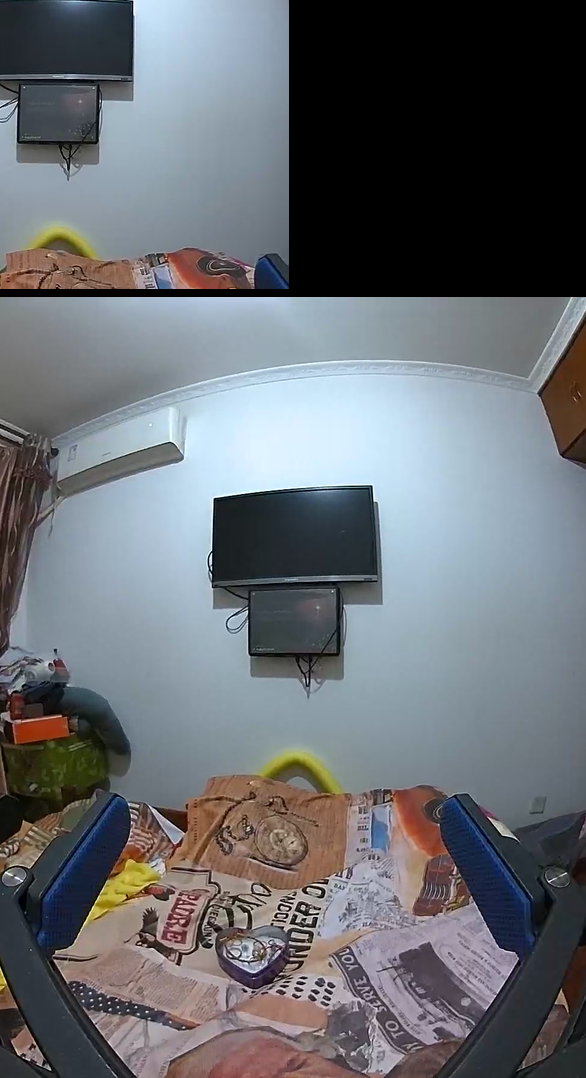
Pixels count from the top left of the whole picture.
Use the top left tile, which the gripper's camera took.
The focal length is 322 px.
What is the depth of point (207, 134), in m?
1.706
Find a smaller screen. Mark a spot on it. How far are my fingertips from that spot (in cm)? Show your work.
Where the fingertips would meet: pixel (122, 250), depth ≈ 13.1 cm
Smaller screen: pixel (58, 113), depth ≈ 150.6 cm
Forward = object depth - fingertip depth = 150.6 - 13.1 = 137.5 cm
Right of the fingertips ≈ -30.7 cm
Down from the fingertips ≈ -28.7 cm
Total distance = √(forward² + right² + down²) = √(137.5² + (-30.7)² + (-28.7)²) = 143.8 cm
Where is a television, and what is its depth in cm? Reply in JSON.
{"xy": [60, 36], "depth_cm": 148.0}
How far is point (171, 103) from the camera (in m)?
1.663
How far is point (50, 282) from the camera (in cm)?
76.5
